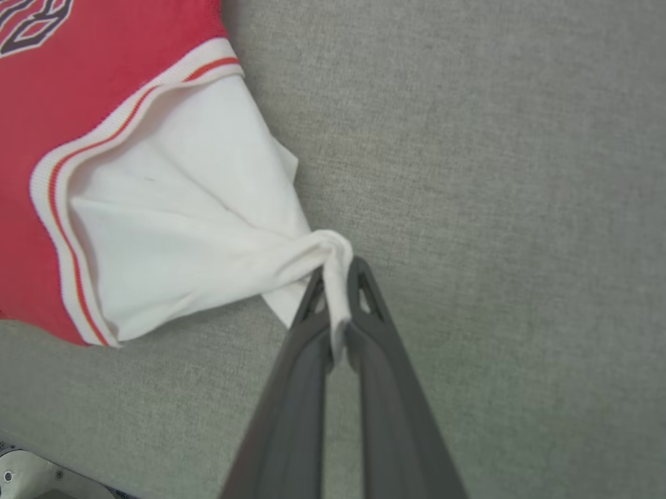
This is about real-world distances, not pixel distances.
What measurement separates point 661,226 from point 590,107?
6.1cm

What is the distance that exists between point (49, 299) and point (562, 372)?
21.9 centimetres

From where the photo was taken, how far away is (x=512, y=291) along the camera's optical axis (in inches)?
5.73

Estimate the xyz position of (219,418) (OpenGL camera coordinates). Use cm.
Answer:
(-5.0, -7.4, -15.3)

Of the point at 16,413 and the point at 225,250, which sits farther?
the point at 16,413

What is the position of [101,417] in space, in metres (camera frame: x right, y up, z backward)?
(-0.107, -0.078, -0.161)

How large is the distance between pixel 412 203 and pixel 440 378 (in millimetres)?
75

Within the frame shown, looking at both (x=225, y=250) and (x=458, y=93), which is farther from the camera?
(x=458, y=93)

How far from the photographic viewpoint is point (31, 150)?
0.15m

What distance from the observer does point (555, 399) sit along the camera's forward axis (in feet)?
0.45

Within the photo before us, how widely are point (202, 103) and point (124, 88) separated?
0.04m

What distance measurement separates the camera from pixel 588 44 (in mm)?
157

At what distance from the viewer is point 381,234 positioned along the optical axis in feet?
0.51

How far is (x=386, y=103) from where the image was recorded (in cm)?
16.6

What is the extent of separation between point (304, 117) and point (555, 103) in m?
0.12

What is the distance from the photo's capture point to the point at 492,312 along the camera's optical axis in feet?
0.47

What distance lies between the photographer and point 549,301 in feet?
0.47

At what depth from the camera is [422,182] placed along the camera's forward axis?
0.16 m

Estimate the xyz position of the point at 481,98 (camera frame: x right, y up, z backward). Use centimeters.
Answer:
(6.9, 7.0, -16.0)
